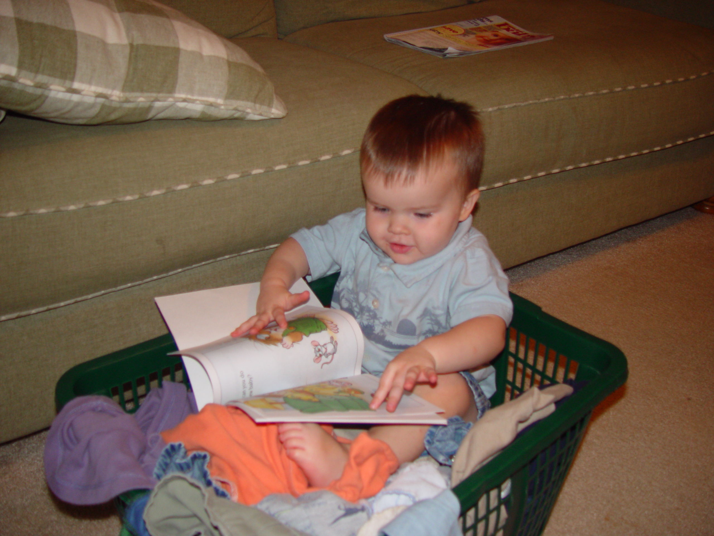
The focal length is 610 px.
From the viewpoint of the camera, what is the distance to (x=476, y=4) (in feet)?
5.18

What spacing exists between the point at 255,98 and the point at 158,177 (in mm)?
171

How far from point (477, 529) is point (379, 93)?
65 centimetres

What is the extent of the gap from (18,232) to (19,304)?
0.31 ft

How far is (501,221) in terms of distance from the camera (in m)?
1.13

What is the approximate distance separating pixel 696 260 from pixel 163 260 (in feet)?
3.80

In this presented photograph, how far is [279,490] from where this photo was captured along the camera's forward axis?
62 cm

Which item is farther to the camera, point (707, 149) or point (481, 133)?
point (707, 149)

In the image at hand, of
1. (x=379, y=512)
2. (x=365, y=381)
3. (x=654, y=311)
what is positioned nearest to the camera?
(x=379, y=512)

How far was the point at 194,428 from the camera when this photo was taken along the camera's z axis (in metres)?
0.63

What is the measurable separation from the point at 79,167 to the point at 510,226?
29.8 inches

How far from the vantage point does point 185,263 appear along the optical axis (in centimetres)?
83

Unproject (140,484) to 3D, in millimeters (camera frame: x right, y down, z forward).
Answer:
(-187, 187, 524)

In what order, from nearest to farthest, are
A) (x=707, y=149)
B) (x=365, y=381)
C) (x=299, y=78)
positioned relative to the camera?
(x=365, y=381), (x=299, y=78), (x=707, y=149)

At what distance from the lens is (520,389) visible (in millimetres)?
887

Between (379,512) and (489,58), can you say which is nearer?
(379,512)

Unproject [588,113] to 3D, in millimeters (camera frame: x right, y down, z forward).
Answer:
(419, -280, 1101)

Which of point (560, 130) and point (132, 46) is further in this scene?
point (560, 130)

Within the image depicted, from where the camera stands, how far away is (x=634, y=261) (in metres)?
1.35

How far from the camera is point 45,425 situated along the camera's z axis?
824 mm

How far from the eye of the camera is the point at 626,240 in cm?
145

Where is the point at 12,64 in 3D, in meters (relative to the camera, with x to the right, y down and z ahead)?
(-0.38, -0.22, 0.66)

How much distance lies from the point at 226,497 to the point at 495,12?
1327 millimetres
